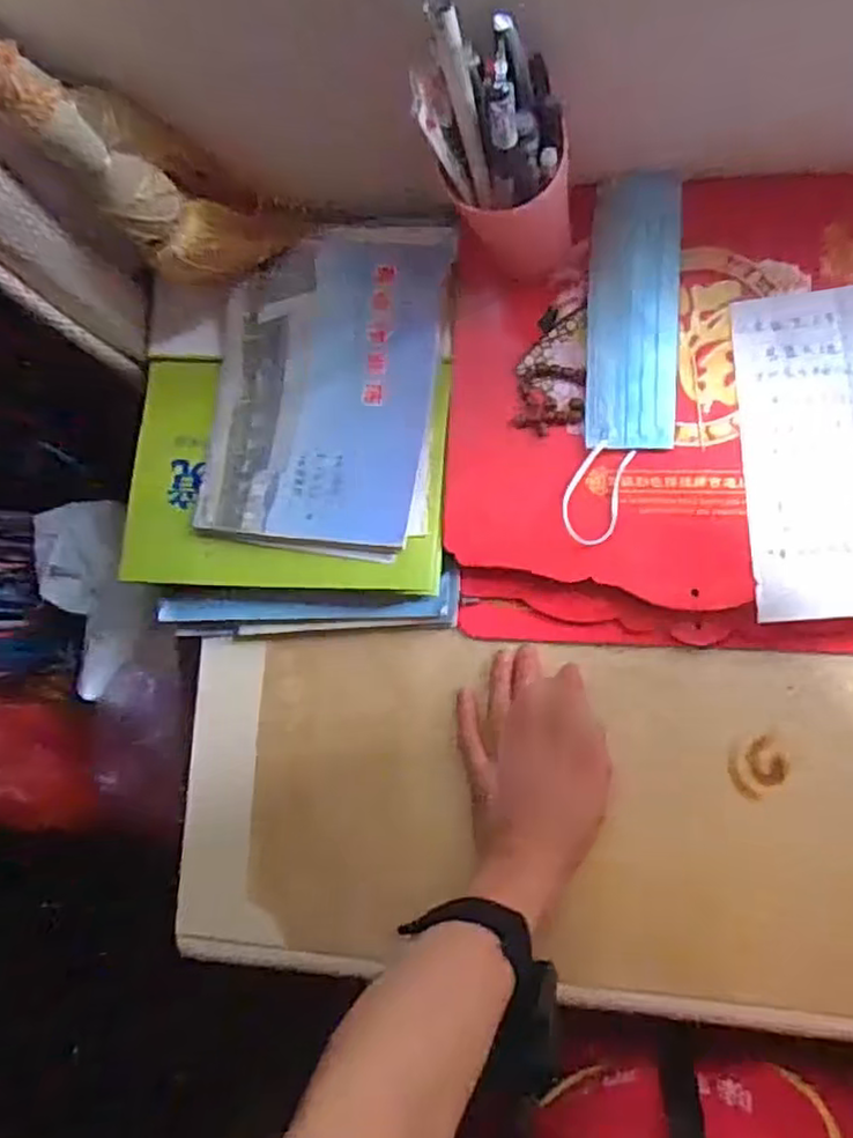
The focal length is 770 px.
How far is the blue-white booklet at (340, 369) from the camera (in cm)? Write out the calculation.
Opposite edges: (352, 228), (300, 544)
Real span ≈ 21.7 cm
Span in the image = √((352 - 300)² + (544 - 228)²) = 320 px
Depth = focal length × real span / span in the image = 770 × 21.7 / 320 = 52.2 cm
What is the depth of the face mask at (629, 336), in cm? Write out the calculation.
Opposite edges: (645, 172), (601, 544)
Real span ≈ 24.4 cm
Span in the image = √((645 - 601)² + (544 - 172)²) = 375 px
Depth = focal length × real span / span in the image = 770 × 24.4 / 375 = 50.1 cm
